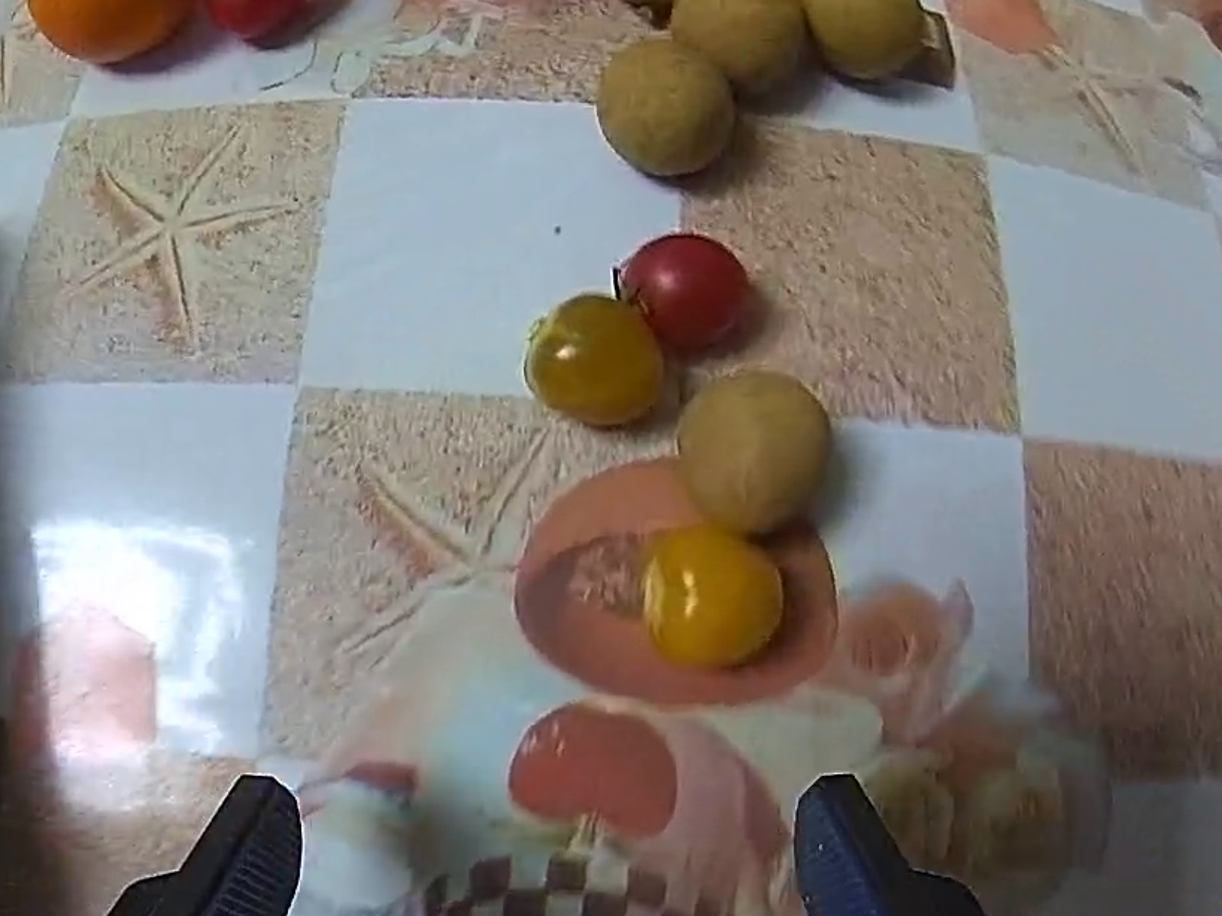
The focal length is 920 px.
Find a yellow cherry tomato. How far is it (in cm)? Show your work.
Location: (716, 598)
Edge pixels: (712, 525), (712, 667)
Span in the image = 667 - 525 = 142 px
True span ≈ 2.1 cm
Depth = focal length · true span / span in the image = 920 · 2.1 / 142 = 13.6 cm
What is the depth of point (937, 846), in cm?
14.1
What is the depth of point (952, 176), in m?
0.165
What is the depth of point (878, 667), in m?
0.147
